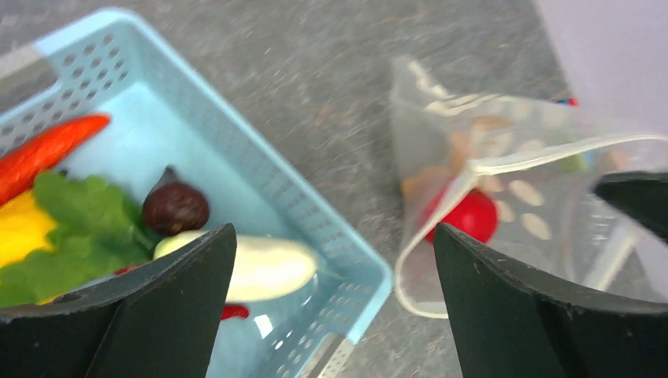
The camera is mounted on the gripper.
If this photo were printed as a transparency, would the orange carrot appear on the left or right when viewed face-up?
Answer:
left
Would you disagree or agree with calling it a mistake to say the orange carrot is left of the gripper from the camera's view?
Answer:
disagree
